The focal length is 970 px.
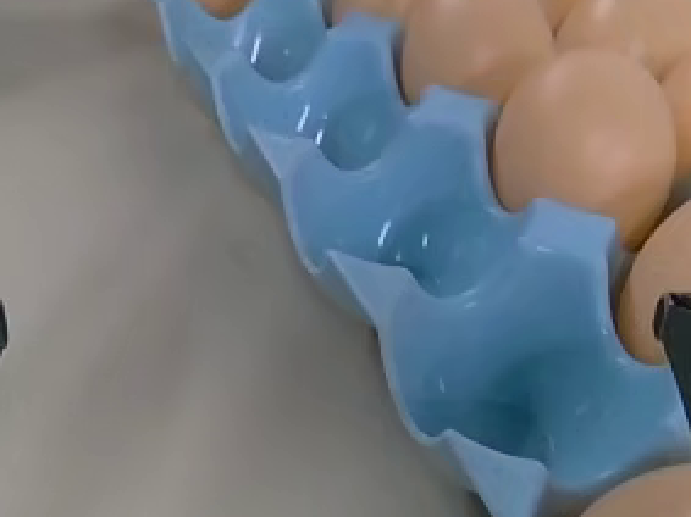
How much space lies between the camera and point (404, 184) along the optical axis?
0.234m

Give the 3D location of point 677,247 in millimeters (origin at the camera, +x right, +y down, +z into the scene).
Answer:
(66, -2, 197)

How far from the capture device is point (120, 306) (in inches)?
8.81

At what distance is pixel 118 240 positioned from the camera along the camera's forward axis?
24.2 centimetres

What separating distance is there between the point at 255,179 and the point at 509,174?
7.6 cm

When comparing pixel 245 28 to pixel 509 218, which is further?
pixel 245 28

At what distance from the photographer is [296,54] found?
291 mm

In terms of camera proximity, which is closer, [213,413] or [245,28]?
[213,413]

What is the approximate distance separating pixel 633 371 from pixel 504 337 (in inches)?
1.06

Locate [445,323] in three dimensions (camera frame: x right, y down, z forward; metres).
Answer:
(0.020, 0.013, 0.199)

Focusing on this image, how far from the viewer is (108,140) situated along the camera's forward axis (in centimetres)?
27.4

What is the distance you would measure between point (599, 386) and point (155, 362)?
94 millimetres

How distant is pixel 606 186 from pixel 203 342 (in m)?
0.096

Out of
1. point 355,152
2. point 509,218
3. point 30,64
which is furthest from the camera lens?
point 30,64

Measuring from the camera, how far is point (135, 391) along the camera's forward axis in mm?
204

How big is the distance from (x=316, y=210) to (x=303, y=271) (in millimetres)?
28

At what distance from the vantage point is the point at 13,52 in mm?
303

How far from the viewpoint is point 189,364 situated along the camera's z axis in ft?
0.698

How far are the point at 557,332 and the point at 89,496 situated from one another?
0.326ft

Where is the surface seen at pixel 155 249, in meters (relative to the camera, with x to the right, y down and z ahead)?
(-0.048, -0.002, 0.240)

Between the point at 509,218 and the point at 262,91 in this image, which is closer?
the point at 509,218

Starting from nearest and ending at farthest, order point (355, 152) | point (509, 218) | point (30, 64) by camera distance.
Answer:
point (509, 218), point (355, 152), point (30, 64)

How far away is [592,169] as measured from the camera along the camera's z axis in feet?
0.708
